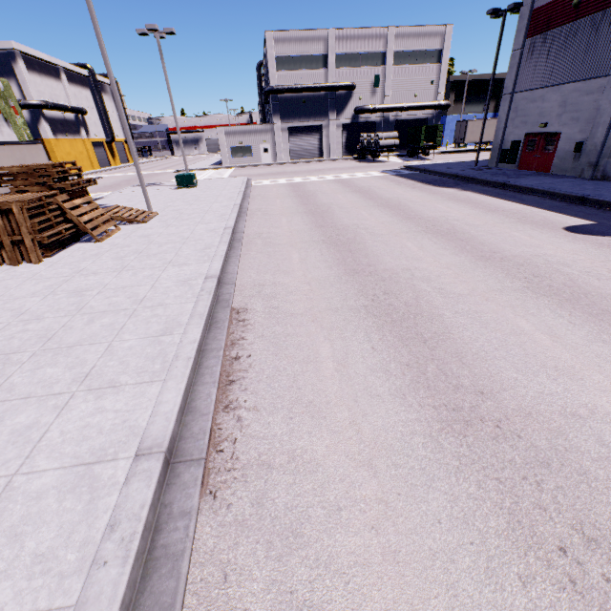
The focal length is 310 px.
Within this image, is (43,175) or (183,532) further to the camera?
(43,175)

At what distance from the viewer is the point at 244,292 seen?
7.54 meters

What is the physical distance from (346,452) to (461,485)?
1229 mm

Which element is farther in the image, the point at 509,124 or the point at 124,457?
the point at 509,124

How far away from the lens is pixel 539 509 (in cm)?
295

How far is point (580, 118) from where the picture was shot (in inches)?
697

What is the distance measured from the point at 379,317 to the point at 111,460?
4.82 metres

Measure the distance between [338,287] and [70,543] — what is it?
6.13 m

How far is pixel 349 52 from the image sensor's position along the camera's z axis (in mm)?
40656

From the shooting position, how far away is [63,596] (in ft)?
7.78

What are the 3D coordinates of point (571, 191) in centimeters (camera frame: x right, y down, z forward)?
(1271, -545, 1460)

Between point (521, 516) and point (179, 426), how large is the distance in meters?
3.85

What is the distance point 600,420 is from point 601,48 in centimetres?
2304

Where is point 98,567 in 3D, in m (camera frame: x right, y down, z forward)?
(-1.69, 2.14, 2.50)

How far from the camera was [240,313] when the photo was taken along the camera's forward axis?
6641 mm

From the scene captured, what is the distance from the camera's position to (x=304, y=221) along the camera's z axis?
44.7 feet

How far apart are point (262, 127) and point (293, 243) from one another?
4041cm

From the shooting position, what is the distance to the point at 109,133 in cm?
5988

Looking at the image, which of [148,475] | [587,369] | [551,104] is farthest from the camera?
[551,104]

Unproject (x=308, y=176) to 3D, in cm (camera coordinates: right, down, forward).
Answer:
(32, -1228, 2900)

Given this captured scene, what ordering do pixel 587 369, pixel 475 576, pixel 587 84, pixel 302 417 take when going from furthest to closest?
pixel 587 84, pixel 587 369, pixel 302 417, pixel 475 576

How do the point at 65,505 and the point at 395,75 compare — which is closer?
the point at 65,505

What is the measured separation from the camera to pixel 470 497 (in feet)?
10.1
